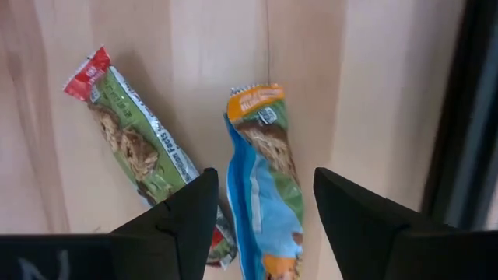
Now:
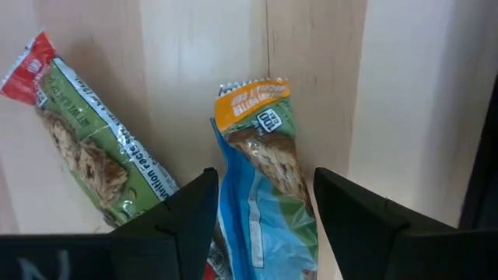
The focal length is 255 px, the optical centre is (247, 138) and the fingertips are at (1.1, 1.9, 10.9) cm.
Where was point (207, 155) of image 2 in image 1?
[220, 140]
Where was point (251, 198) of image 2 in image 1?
[252, 176]
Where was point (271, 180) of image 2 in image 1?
[267, 159]
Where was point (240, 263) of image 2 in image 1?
[243, 229]
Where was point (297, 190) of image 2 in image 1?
[287, 168]
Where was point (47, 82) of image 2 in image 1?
[103, 83]
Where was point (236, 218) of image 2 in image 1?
[241, 194]
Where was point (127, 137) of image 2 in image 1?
[158, 126]
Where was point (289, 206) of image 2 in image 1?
[282, 181]
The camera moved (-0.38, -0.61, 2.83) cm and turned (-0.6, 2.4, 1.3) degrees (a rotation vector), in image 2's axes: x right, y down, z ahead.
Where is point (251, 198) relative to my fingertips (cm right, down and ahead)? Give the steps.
Match in image 1: (252, 176)
Lens distortion: small
With the camera's turn undone = (252, 176) rotated by (0.6, -2.4, -1.3) degrees = (242, 173)
Disparity in y = 173 - 198 = -25 px
Pixels from centre = 173 - 138 = 35 px
Depth = (focal length · move down - pixels from centre · move ahead) / disparity = (255 · (-0.61) - 35 · 2.83) / (-25) = (-155.55 - 99.05) / (-25) = -254.6 / (-25) = 10.2 cm
Right of the camera = (x - centre x) · depth / focal length = (251 - 247) · 10.2 / 255 = 0.2 cm
Down from the camera = (y - centre y) · depth / focal length = (198 - 138) · 10.2 / 255 = 2.4 cm
From the fingertips = (right, down, depth) - fingertips = (0.2, 2.4, 10.2) - (1.1, 1.9, 10.9) = (-0.9, 0.5, -0.7) cm
Between the fingers? yes
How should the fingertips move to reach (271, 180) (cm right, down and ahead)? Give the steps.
Match in image 1: (267, 159)
Lens distortion: small
With the camera's turn undone = (267, 159) rotated by (0.6, -2.4, -1.3) degrees = (257, 156)
Disparity in y = 156 - 180 = -24 px
Pixels from centre = 156 - 138 = 18 px
Depth = (focal length · move down - pixels from centre · move ahead) / disparity = (255 · (-0.61) - 18 · 2.83) / (-24) = (-155.55 - 50.94) / (-24) = -206.49 / (-24) = 8.6 cm
Right of the camera = (x - centre x) · depth / focal length = (271 - 247) · 8.6 / 255 = 0.8 cm
Down from the camera = (y - centre y) · depth / focal length = (180 - 138) · 8.6 / 255 = 1.4 cm
From the fingertips = (right, down, depth) - fingertips = (0.8, 1.4, 8.6) - (1.1, 1.9, 10.9) = (-0.3, -0.5, -2.3) cm
Between the fingers? maybe
